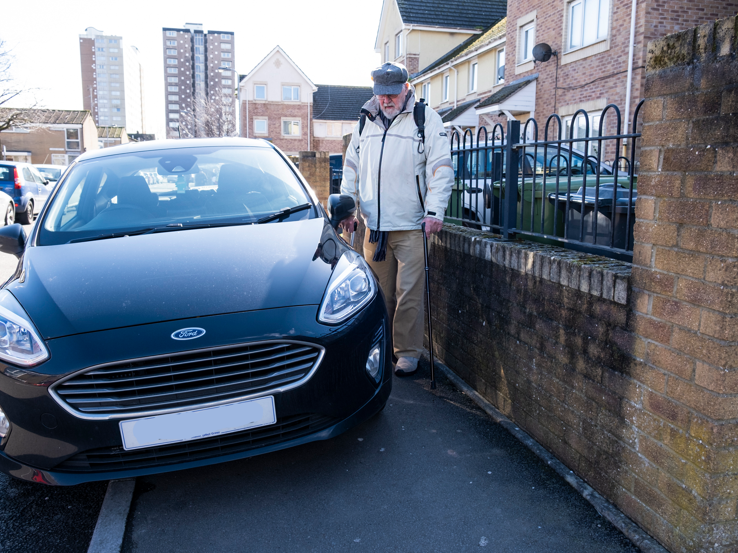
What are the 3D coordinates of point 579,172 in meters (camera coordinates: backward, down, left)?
(-3.86, -0.67, -1.35)

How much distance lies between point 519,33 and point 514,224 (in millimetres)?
16954

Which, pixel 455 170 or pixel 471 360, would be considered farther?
pixel 455 170

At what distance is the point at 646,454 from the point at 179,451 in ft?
5.93

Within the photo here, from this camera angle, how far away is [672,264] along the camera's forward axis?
6.86 ft

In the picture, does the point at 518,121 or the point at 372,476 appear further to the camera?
the point at 518,121

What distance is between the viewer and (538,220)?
3.87m

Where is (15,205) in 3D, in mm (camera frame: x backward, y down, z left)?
(-15472, -1823, 9123)

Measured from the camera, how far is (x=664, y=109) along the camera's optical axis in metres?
2.13

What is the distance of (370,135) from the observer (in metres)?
4.16

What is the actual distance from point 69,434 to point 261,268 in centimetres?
103

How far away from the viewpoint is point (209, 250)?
9.81 feet

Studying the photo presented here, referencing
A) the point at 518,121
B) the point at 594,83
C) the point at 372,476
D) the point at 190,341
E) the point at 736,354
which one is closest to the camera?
the point at 736,354

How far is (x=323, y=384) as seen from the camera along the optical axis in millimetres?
2526

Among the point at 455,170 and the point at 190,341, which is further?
the point at 455,170

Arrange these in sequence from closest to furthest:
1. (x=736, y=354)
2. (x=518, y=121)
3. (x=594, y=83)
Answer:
(x=736, y=354), (x=518, y=121), (x=594, y=83)

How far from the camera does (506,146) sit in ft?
11.6

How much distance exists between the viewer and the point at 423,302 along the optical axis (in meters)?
4.14

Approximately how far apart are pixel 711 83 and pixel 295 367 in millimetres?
1808

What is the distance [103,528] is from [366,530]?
1.04 m

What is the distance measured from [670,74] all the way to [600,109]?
1318 centimetres

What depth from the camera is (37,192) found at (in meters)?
17.3

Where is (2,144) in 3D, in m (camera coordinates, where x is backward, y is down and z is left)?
(-52.10, -11.45, 31.87)
